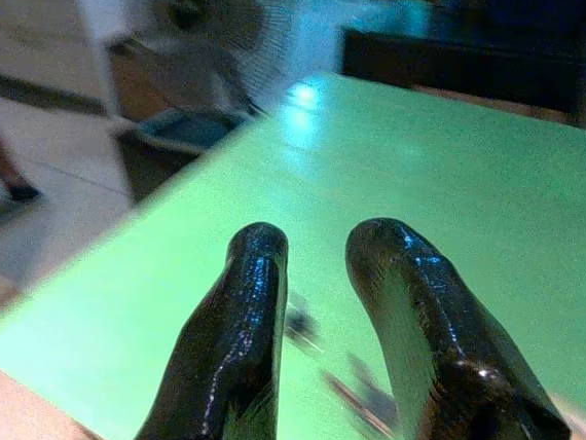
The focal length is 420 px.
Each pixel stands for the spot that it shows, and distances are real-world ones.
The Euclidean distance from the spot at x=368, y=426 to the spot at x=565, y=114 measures 86.2 cm.
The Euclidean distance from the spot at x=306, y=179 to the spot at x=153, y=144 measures 61.0 cm.
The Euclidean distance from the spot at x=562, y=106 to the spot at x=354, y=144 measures 61.0 cm.
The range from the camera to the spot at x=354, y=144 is 49.2 cm.
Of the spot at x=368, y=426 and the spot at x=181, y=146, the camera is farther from the spot at x=181, y=146.
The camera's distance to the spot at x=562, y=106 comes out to 83.8 cm.
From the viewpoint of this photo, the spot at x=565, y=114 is 83.9 cm away.
